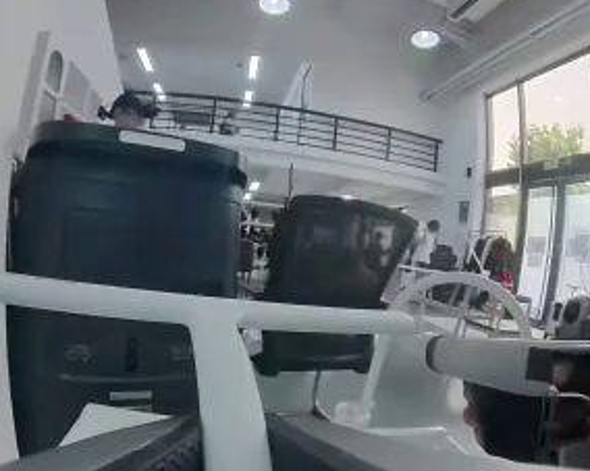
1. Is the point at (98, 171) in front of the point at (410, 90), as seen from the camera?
yes
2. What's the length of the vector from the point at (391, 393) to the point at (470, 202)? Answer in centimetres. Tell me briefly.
approx 470 centimetres
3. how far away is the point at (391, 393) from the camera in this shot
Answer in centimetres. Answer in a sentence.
The point at (391, 393) sits about 217 centimetres away.
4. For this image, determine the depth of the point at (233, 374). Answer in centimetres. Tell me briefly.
Estimated at 10 centimetres.
